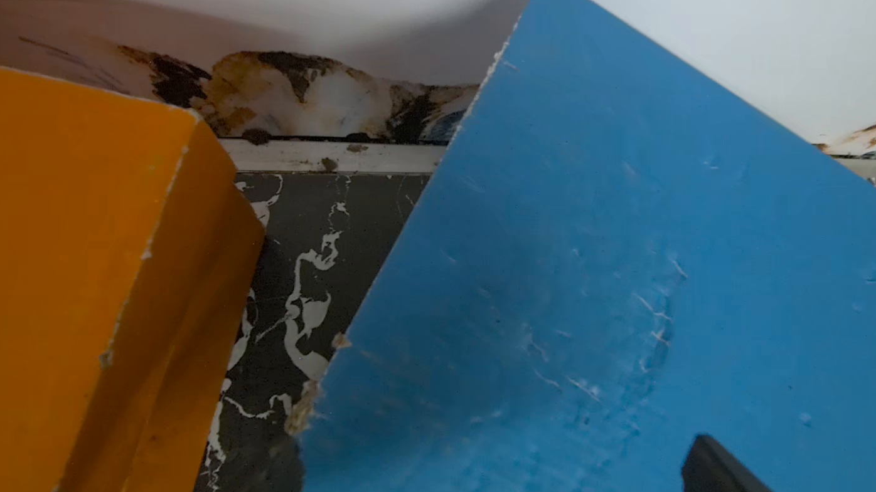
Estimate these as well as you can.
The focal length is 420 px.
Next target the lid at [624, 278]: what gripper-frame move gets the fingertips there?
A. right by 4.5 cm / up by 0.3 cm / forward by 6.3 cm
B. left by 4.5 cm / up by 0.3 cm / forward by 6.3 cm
A.
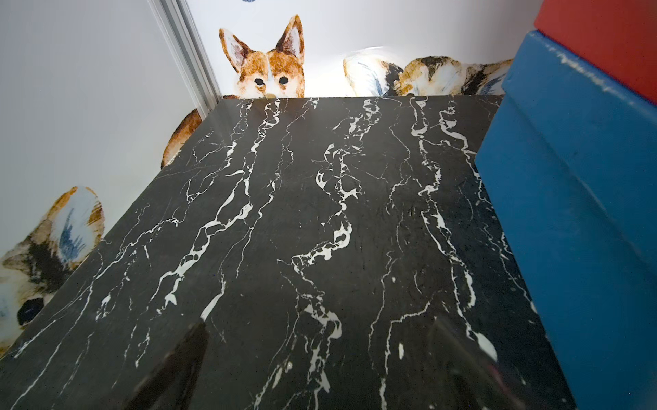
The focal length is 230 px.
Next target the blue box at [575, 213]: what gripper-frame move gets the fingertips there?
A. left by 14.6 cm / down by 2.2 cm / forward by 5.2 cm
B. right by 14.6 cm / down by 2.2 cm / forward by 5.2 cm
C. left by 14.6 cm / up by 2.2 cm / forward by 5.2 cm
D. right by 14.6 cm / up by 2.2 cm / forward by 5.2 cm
D.
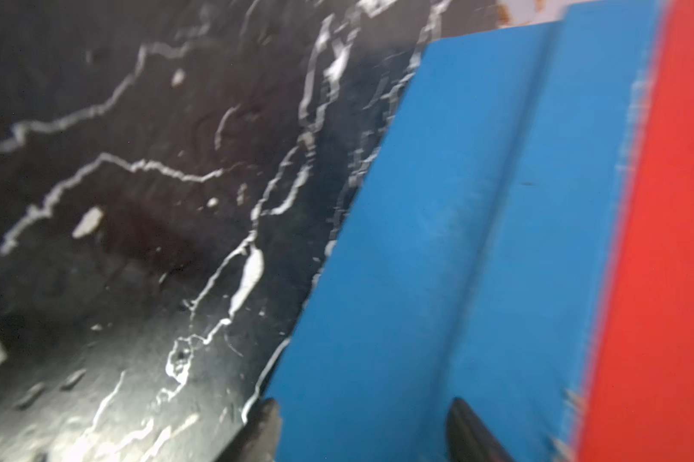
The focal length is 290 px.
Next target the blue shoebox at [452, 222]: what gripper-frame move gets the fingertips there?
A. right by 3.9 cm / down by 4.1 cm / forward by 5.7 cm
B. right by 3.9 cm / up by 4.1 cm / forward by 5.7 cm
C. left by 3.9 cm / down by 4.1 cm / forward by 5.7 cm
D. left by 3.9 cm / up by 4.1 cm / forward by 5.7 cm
B.
